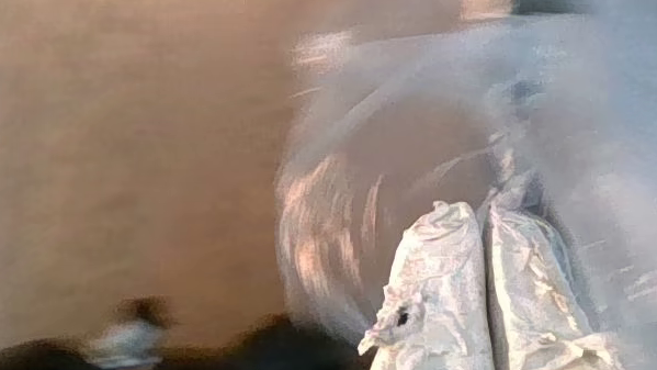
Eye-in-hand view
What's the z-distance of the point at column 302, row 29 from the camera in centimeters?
50.3 centimetres
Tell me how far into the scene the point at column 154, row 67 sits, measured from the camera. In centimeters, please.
55.7 centimetres
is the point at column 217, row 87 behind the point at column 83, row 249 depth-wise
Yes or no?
No
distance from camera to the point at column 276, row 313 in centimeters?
55.4 centimetres
